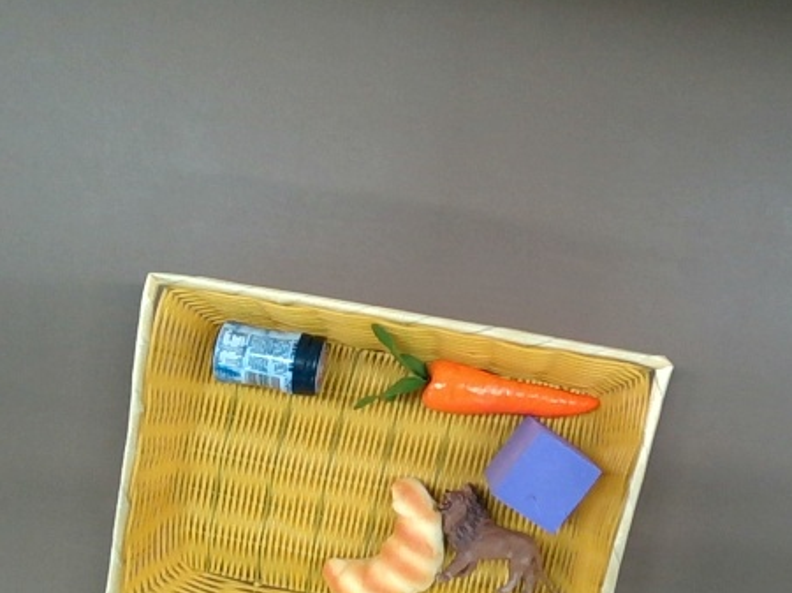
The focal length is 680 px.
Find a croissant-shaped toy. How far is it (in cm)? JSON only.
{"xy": [388, 578], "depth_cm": 54.6}
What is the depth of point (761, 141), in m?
0.546
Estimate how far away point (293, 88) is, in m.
0.539
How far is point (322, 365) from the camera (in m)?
0.537
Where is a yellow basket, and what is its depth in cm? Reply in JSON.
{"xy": [250, 484], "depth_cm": 57.3}
